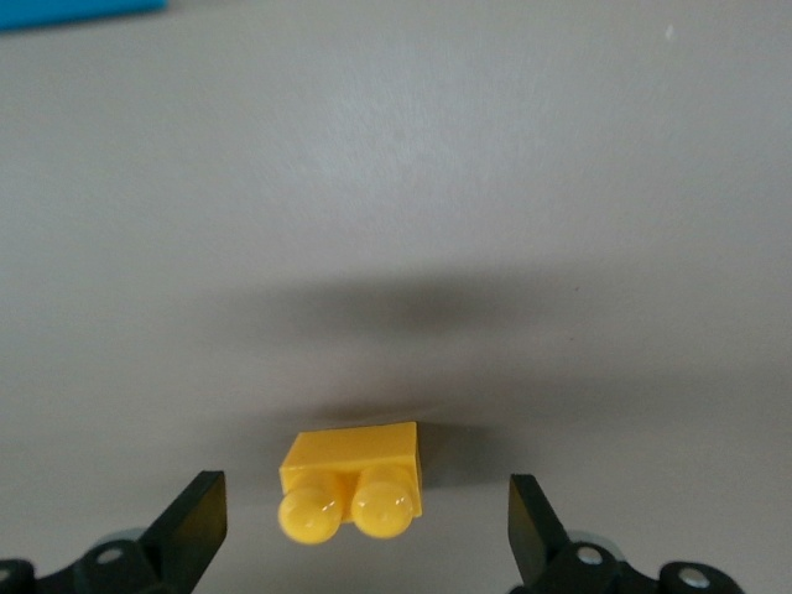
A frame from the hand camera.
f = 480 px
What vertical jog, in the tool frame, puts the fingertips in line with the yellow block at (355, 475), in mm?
down: 23 mm
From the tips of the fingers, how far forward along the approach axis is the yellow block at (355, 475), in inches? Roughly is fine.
2 in
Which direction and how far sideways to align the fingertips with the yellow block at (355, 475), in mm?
left: 10 mm
